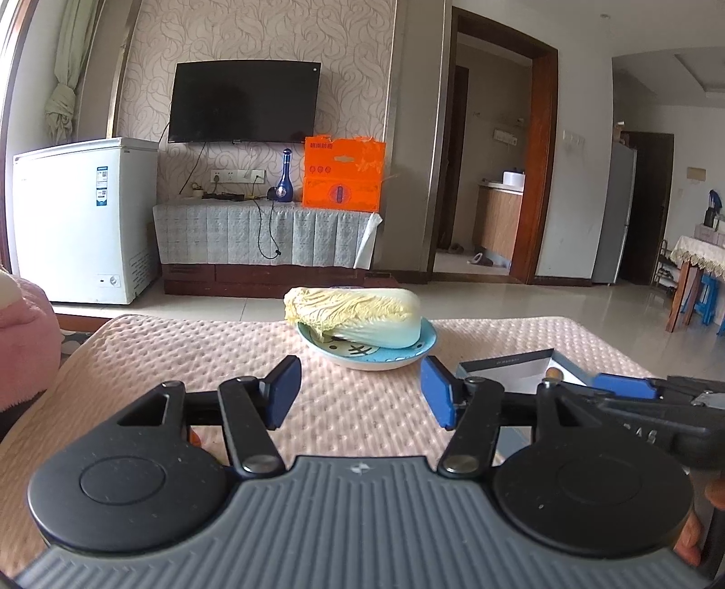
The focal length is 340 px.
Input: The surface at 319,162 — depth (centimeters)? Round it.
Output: 165
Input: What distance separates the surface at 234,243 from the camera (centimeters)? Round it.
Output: 170
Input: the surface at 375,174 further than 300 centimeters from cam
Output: No.
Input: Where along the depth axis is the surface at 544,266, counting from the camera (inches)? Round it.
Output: 104
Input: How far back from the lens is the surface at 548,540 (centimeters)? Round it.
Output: 3
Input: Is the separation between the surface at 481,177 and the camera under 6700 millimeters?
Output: Yes.
